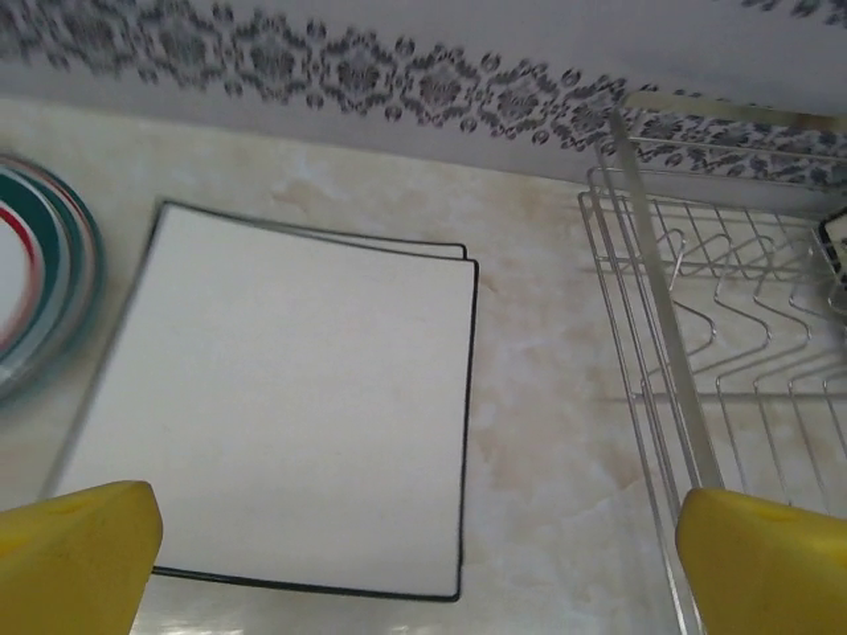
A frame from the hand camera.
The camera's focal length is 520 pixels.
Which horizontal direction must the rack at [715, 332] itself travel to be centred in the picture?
left
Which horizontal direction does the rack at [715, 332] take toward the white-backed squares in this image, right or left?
left
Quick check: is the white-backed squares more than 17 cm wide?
yes
